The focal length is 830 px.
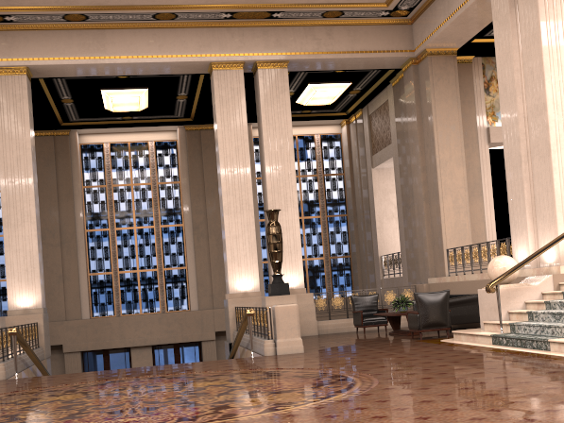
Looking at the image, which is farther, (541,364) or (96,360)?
(96,360)

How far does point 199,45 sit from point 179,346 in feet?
32.7

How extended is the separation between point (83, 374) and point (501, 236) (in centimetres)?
1843

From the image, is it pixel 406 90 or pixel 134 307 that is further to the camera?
pixel 134 307

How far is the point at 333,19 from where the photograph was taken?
19548 millimetres

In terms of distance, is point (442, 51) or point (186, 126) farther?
point (186, 126)

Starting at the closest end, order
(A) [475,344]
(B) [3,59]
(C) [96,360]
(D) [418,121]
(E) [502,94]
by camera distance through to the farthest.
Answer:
(A) [475,344] < (E) [502,94] < (B) [3,59] < (D) [418,121] < (C) [96,360]

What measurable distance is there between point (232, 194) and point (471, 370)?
35.4ft

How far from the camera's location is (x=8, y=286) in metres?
18.0

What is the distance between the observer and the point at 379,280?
24356 millimetres

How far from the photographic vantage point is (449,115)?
758 inches

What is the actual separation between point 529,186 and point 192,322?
43.0ft

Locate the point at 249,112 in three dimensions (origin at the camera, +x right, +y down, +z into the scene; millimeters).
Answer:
(-934, -2871, 24628)

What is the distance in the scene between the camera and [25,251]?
59.5ft

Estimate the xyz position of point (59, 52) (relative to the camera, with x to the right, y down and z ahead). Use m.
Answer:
(-4.83, -3.45, 18.54)

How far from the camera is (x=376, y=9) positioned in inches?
752

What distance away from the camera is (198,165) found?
2573cm

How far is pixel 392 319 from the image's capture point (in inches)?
669

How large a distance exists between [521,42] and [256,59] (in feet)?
21.8

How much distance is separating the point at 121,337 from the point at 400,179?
370 inches

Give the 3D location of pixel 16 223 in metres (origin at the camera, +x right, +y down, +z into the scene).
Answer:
(-5.73, 0.27, 18.16)

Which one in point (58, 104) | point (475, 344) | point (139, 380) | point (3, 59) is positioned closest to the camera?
point (139, 380)

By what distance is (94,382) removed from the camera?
36.4ft
